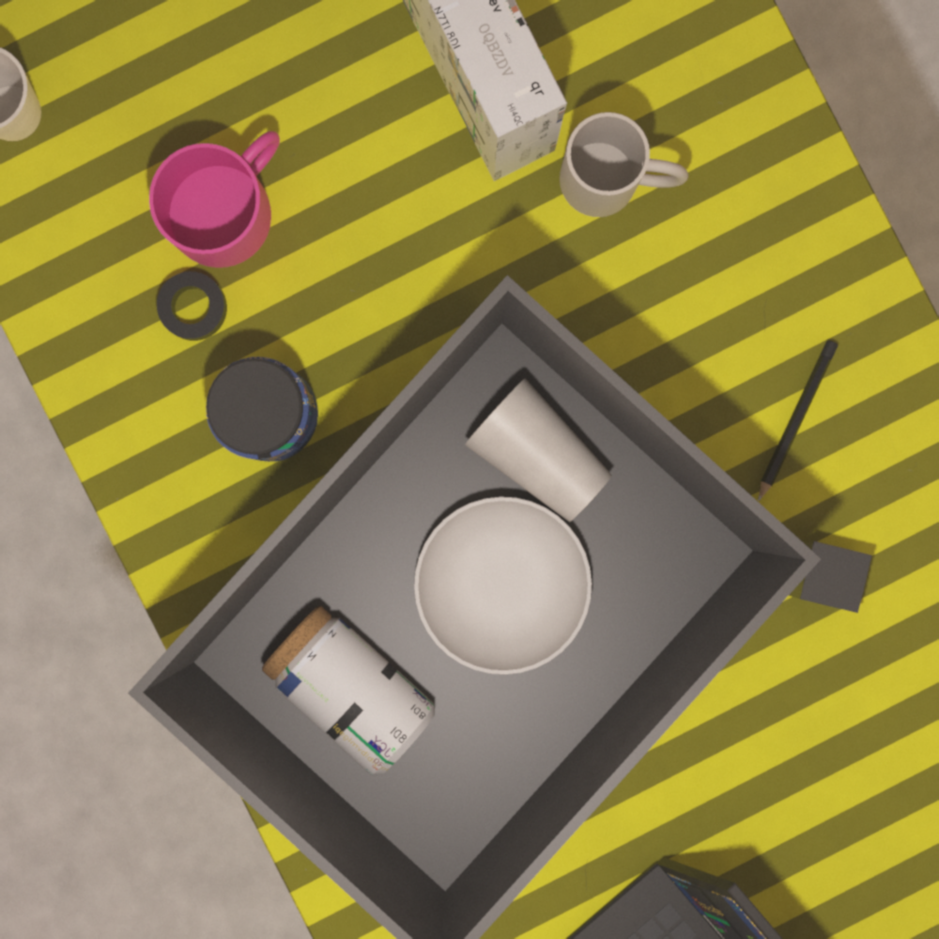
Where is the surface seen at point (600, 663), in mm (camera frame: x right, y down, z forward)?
(110, 163, 1373)

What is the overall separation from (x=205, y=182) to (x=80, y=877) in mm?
1037

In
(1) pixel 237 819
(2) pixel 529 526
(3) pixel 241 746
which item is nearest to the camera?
(3) pixel 241 746

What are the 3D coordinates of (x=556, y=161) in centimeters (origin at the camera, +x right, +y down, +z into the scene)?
(7.4, -26.1, 138.5)

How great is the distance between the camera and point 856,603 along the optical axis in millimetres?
1329

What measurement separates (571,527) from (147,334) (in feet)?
1.288

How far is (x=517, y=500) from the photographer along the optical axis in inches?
52.51

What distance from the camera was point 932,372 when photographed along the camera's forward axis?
138.1 centimetres

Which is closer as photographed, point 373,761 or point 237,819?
point 373,761

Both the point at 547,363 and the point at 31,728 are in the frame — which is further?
the point at 31,728

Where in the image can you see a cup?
[540,452]

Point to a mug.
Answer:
[214, 201]

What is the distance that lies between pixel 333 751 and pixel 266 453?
0.271 meters

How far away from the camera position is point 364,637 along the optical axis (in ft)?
4.507

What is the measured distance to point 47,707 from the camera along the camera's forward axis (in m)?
2.048

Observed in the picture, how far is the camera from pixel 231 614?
131.3 centimetres

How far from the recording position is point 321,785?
1.348 meters

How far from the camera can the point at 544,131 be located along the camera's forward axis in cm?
128.2

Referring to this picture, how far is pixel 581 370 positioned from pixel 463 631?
0.865ft
